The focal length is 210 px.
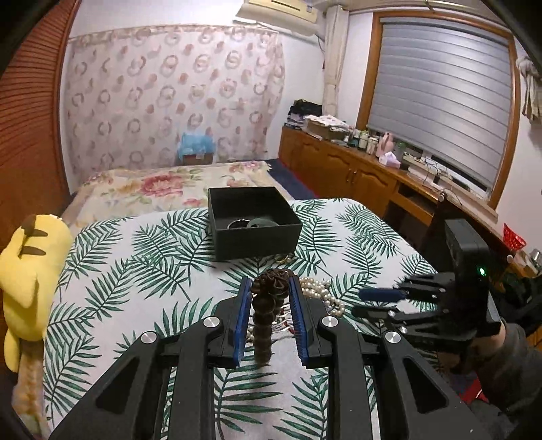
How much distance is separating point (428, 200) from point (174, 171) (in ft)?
5.82

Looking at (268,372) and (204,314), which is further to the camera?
(204,314)

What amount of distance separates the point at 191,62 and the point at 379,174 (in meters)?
1.95

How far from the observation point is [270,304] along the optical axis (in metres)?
0.12

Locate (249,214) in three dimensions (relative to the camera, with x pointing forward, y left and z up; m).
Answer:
(0.405, 0.042, 0.031)

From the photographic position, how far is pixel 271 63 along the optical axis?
5.552 feet

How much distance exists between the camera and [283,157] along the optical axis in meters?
2.33

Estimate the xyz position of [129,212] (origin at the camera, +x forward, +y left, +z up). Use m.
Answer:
(0.814, 0.665, 0.085)

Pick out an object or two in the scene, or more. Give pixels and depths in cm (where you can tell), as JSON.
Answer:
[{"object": "black jewelry box", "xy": [254, 221], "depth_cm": 35.6}, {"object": "bed", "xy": [152, 189], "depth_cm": 103.4}, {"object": "yellow plush toy", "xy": [30, 271]}, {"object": "brown wooden bead bracelet", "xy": [264, 318]}]

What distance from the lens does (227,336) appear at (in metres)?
0.07

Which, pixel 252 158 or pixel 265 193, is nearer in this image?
pixel 265 193

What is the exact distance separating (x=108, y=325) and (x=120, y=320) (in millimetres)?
19

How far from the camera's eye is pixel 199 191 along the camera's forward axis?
1.10 meters

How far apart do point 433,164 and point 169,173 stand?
1.96m

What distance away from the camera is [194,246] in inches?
12.30

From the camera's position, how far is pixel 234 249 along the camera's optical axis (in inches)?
11.53

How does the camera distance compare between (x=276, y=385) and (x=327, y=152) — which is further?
(x=327, y=152)

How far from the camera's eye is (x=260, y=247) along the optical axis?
12.01 inches
